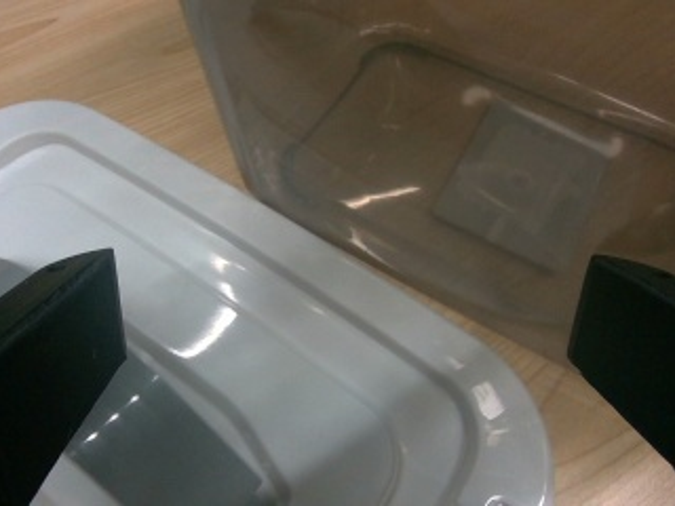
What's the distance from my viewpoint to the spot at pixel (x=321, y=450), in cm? 13.4
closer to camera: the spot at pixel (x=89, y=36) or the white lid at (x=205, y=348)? white lid at (x=205, y=348)
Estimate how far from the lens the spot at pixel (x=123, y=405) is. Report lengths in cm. 13.7
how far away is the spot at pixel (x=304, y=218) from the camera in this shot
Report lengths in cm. 17.4
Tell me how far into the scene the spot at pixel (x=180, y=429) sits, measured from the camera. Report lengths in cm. 13.5
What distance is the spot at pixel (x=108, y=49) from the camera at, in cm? 21.4
